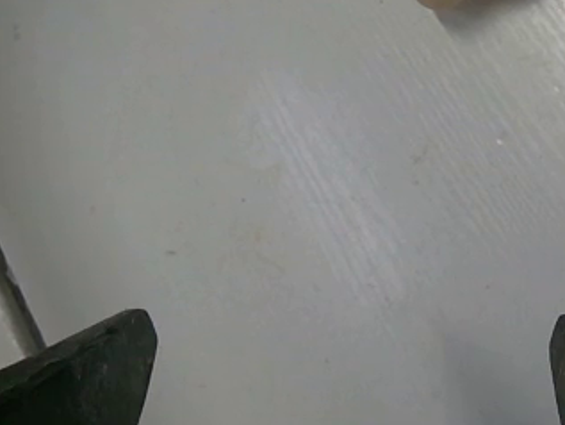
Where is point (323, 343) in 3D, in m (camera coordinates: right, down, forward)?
(0.019, 0.058, 0.310)

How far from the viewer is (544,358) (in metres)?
0.256

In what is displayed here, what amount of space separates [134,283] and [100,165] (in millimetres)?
65

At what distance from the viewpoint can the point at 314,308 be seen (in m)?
0.312

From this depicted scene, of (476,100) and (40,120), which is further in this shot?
(40,120)

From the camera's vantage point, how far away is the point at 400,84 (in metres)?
0.288

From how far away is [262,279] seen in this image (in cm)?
32.8

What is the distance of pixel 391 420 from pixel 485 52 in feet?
0.513

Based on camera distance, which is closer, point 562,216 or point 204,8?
point 562,216

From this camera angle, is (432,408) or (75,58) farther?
(75,58)

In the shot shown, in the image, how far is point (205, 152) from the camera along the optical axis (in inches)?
13.57

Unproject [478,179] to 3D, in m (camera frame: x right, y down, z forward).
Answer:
(0.077, -0.013, 0.269)

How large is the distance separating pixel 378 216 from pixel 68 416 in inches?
7.75

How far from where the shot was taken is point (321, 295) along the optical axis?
0.310 m

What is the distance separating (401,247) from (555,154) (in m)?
0.073

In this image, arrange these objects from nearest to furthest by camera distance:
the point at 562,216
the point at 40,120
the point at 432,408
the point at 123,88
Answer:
the point at 562,216, the point at 432,408, the point at 123,88, the point at 40,120

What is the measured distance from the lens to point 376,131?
294mm

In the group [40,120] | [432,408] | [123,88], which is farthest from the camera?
[40,120]

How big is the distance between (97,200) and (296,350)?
0.464 ft

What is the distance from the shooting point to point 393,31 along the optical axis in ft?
0.947

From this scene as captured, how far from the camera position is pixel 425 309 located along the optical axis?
28.3cm

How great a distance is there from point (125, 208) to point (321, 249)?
0.118 metres

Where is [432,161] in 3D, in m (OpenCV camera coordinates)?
(0.061, -0.021, 0.280)
